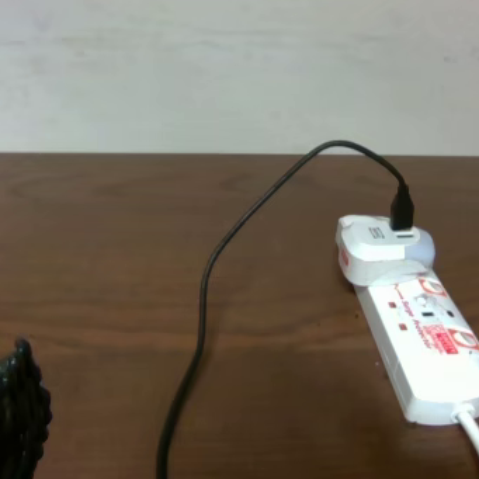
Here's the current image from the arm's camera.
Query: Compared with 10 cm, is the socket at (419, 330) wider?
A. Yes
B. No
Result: B
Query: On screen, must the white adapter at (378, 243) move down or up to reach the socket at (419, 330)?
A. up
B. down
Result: B
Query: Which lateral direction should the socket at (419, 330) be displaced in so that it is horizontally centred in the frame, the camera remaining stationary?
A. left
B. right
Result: A
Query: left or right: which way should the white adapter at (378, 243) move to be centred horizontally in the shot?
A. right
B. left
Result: B
